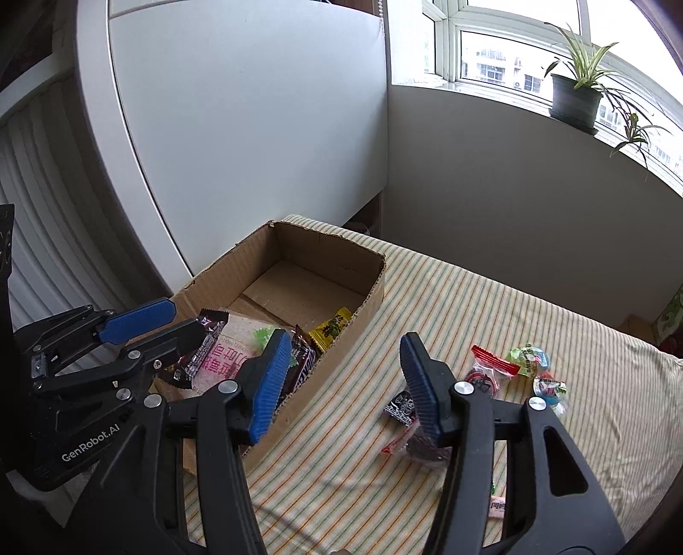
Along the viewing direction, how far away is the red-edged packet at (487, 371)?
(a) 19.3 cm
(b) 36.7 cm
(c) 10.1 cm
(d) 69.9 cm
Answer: (a) 19.3 cm
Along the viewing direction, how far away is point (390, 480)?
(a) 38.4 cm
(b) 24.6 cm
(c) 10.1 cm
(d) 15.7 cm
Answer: (d) 15.7 cm
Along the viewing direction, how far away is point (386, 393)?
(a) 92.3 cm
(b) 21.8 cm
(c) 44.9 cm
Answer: (b) 21.8 cm
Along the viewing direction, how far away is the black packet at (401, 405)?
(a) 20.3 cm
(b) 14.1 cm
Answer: (a) 20.3 cm
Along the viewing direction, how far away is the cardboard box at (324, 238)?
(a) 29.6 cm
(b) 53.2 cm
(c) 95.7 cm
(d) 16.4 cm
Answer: (a) 29.6 cm
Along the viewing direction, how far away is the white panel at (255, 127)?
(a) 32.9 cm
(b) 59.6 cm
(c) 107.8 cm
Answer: (a) 32.9 cm
